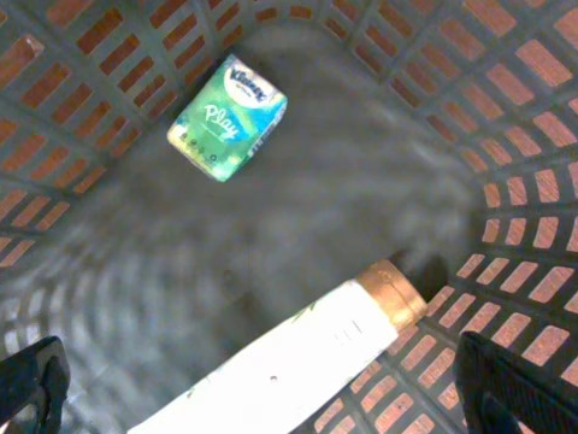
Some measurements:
Input: Of the white cylindrical bottle at pixel (287, 361) and pixel (512, 370), which sits deeper in the scene? Return JSON.
Output: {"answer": "white cylindrical bottle at pixel (287, 361)"}
Input: For this image, determine the depth of pixel (479, 361). (in meters) Return JSON.
Output: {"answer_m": 0.085}
Input: From this vantage point, how far off is the green tissue pack at pixel (228, 117)? (in meters) Return JSON.
Output: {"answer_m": 0.263}
Input: What is the depth value of the copper-coloured cap at pixel (393, 295)? (in meters) Return JSON.
Output: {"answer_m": 0.255}
Input: Which has more distance from the camera: pixel (84, 158) or pixel (465, 185)? Return JSON.
Output: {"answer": "pixel (465, 185)"}
Input: the camera and pixel (158, 158) more than 0.2 m apart? Return JSON.
Output: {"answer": true}
Input: Tell me the distance from the viewpoint to pixel (407, 138). (in meters) Return JSON.
Output: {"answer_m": 0.299}
